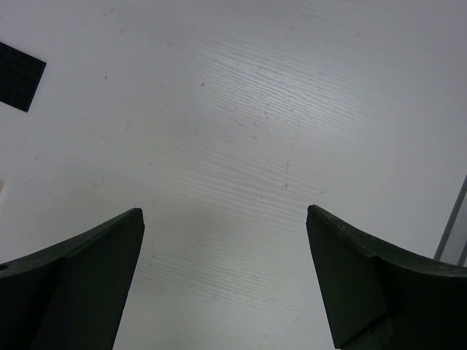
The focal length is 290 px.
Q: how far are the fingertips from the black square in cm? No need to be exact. About 24 centimetres.
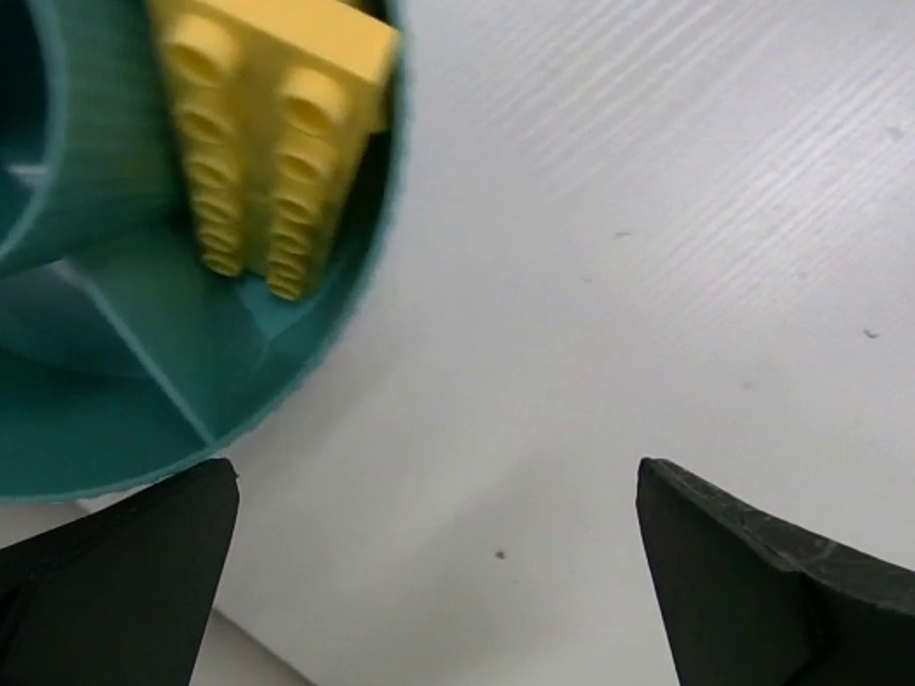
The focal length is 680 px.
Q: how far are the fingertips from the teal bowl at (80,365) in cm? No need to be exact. About 11 centimetres.
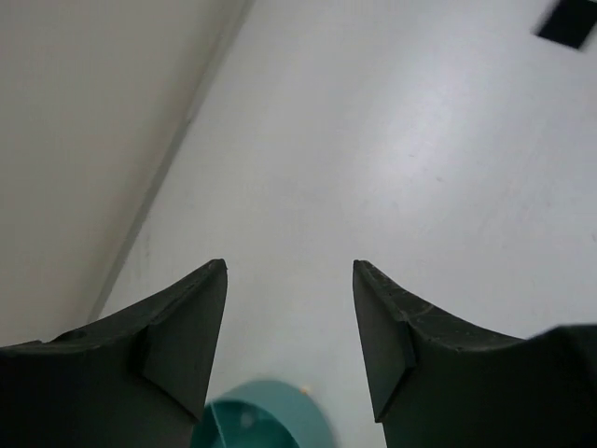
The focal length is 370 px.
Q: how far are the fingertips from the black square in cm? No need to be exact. About 40 centimetres.
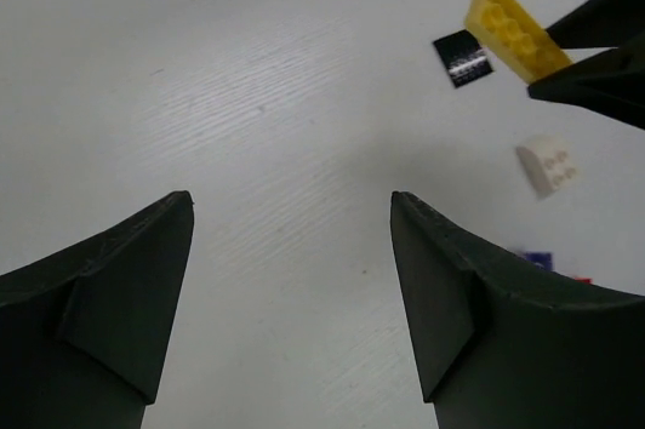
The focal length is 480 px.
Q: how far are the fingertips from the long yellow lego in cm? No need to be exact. About 19 centimetres.
